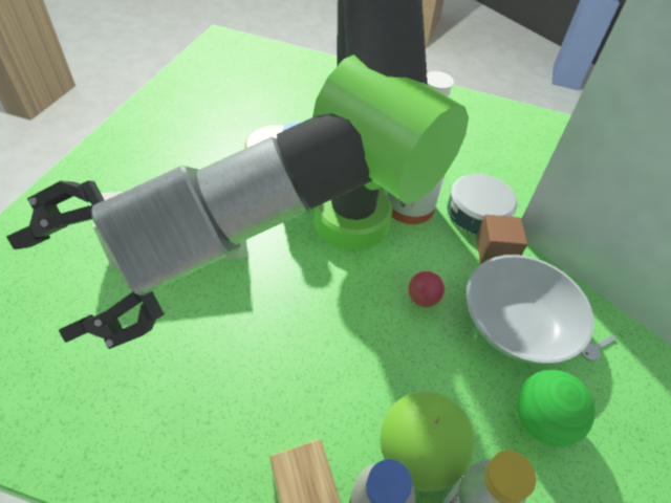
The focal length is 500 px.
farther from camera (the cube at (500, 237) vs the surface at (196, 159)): the surface at (196, 159)
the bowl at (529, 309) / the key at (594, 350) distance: 7.8 centimetres
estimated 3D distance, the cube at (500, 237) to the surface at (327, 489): 32.9 centimetres
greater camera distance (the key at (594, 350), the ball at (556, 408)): the key
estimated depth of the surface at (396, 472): 33.6 centimetres
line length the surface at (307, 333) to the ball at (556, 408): 24.4 centimetres
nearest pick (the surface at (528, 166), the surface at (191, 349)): the surface at (191, 349)
